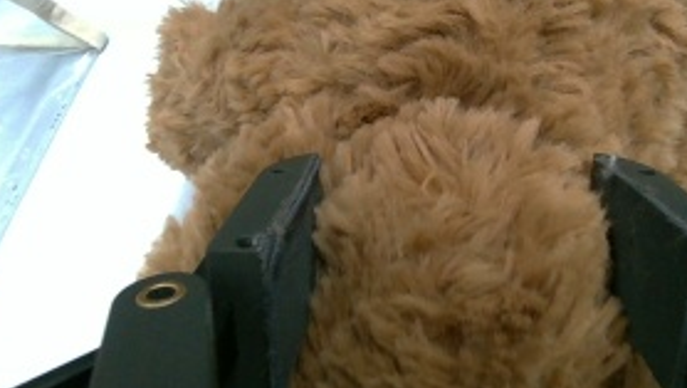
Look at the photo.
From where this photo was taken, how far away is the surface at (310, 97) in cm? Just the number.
11
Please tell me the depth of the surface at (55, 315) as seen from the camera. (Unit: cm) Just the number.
22
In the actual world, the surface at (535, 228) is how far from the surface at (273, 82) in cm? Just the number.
6
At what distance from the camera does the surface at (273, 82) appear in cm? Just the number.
11
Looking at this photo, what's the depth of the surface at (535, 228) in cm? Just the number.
8
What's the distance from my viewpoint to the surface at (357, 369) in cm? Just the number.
8
